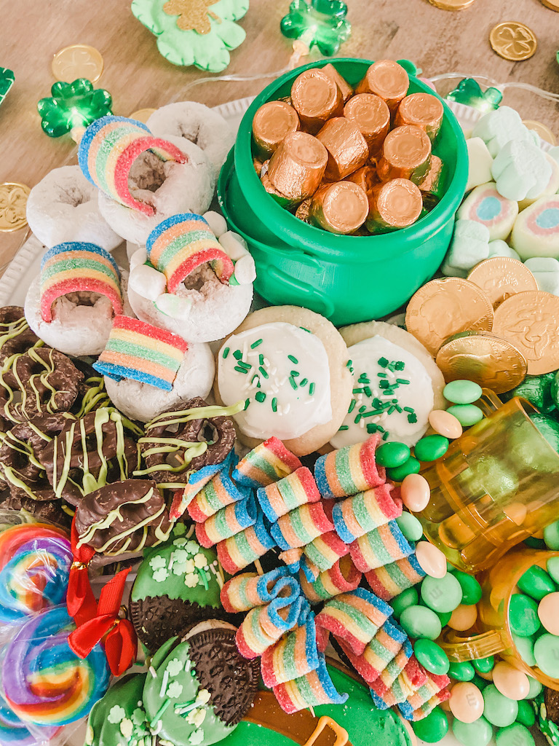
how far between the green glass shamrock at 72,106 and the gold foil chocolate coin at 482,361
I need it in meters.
I'd say 0.280 meters.
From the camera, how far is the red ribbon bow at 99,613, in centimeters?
It's 33.8 centimeters away.
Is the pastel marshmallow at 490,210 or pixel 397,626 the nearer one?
Pixel 397,626 is closer.
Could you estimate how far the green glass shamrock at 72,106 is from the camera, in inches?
Close to 18.5 inches.
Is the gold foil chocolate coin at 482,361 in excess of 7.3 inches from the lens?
Yes
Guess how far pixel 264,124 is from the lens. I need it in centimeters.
35.9 centimeters from the camera.
